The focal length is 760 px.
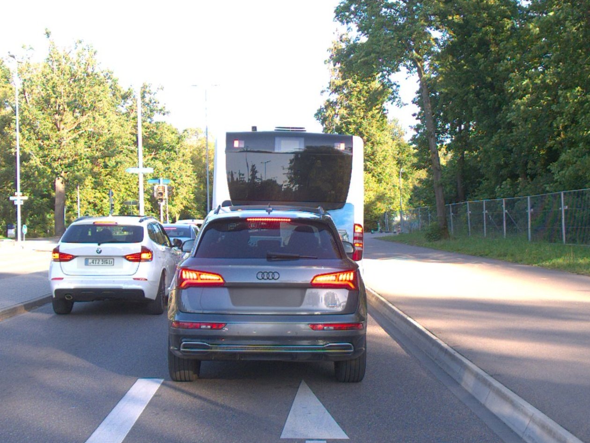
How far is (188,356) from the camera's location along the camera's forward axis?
22.1 ft

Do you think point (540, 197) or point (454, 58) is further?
point (454, 58)

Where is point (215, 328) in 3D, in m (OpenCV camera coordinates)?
(-0.68, 0.87, 6.47)

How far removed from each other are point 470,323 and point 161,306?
4.98 metres

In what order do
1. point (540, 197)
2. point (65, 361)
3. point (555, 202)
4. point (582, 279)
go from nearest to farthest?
point (65, 361) < point (582, 279) < point (555, 202) < point (540, 197)

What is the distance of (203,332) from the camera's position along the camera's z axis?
6.52 metres

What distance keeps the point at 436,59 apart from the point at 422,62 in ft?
2.60

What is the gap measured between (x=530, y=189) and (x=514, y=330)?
2531 centimetres

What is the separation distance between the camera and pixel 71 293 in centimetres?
1149

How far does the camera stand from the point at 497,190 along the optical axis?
36.8 meters

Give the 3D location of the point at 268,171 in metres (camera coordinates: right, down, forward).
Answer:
(-0.44, -0.78, 12.30)

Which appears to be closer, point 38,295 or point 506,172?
point 38,295

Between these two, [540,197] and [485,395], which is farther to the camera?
[540,197]

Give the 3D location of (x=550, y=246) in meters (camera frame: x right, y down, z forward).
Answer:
(8.45, 0.78, 24.99)

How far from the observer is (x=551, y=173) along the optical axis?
3364 centimetres

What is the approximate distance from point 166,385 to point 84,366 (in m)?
1.75

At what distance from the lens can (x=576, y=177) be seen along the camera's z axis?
93.9 feet

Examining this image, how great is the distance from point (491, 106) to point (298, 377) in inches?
1333

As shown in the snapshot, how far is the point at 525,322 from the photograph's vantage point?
9727mm

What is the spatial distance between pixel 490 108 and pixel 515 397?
1412 inches

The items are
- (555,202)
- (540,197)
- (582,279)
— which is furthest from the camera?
(540,197)

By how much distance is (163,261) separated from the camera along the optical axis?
12182 millimetres

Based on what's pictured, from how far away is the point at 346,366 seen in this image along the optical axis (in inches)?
277
